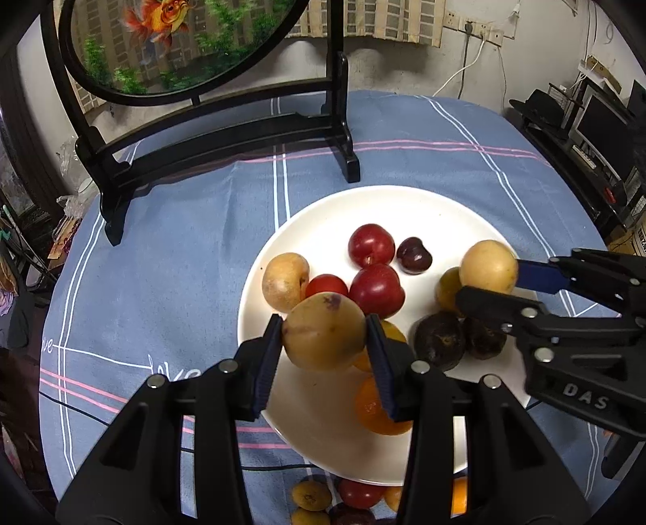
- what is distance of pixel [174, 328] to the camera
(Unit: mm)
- It's about 191 millimetres away.
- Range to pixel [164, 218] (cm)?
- About 26.6 centimetres from the camera.
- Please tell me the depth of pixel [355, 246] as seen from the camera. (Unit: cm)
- Close to 19.6 centimetres.
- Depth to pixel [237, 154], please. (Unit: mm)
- I'd say 324 millimetres.
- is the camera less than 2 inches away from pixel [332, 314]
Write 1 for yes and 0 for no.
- 0
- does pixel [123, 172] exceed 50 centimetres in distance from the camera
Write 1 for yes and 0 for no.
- 0
